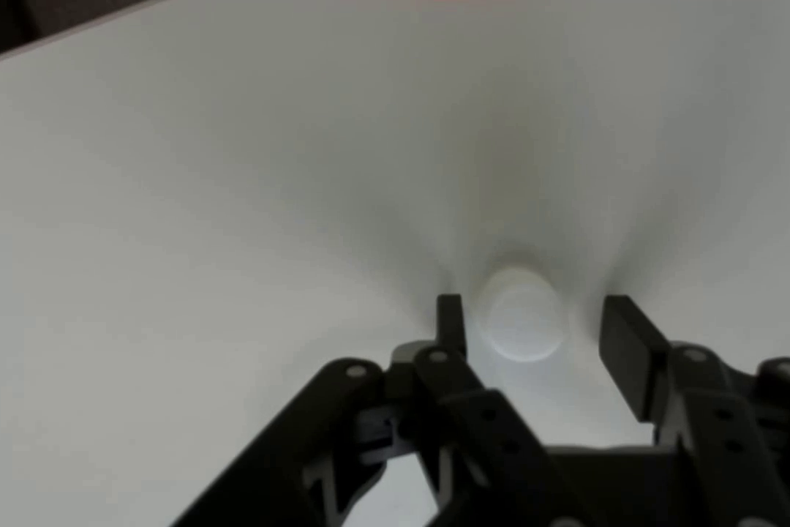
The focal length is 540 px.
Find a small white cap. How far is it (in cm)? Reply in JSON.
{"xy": [519, 309], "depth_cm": 16.1}
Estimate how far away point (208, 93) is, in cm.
15.8
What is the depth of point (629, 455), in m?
0.095
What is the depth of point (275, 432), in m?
0.098
